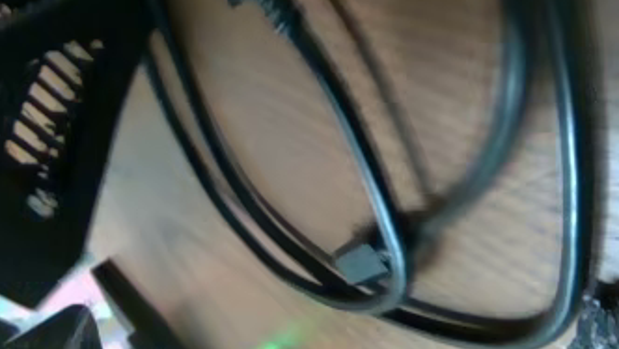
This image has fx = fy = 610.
> What depth does the camera see the surface at [64, 112] at?
15.7 cm
> What depth does the camera see the surface at [330, 312] at?
17.9 cm
> What depth does the camera see the surface at [545, 256] at?
9.3 cm
> What depth does the camera see the surface at [34, 114] at?
15.4 cm
> What depth does the camera see the surface at [373, 219] at?
13.1 cm
> What depth does the camera see the surface at [614, 68] at?
6.7 cm
> Checking: how far is the surface at [357, 236] from my camera right now?
14.1 cm
